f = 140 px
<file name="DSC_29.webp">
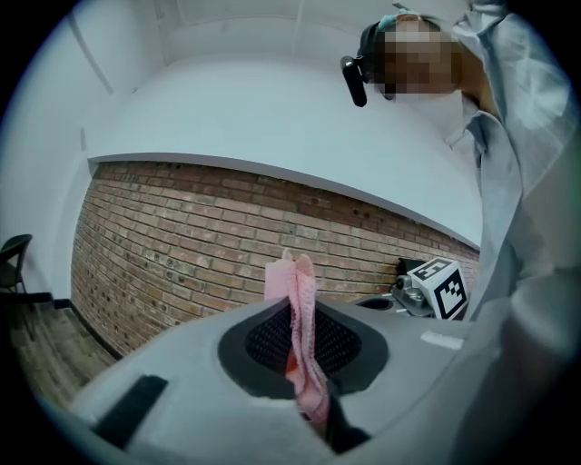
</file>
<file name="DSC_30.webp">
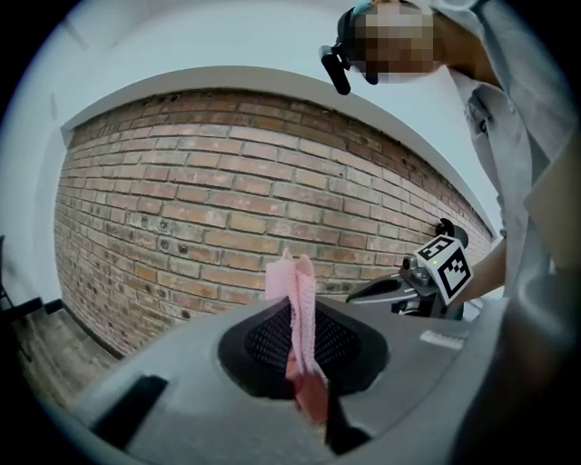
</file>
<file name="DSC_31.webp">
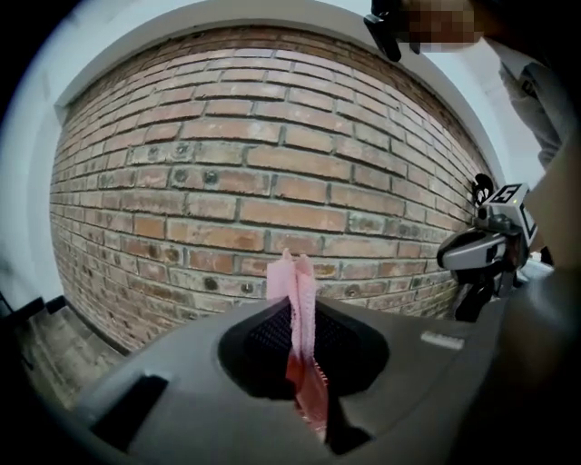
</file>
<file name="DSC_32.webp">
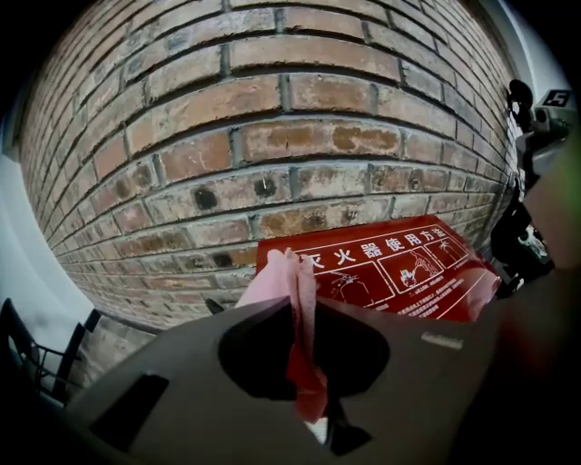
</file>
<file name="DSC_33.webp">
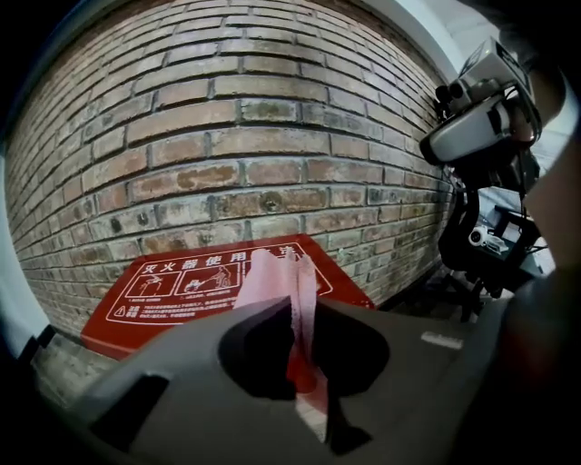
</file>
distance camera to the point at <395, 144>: 32.3 cm
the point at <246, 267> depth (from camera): 18.1 cm
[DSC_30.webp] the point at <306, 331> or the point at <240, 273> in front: The point at <306, 331>
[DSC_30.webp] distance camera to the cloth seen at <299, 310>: 8.6 cm
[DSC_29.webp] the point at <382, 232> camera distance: 73.9 cm
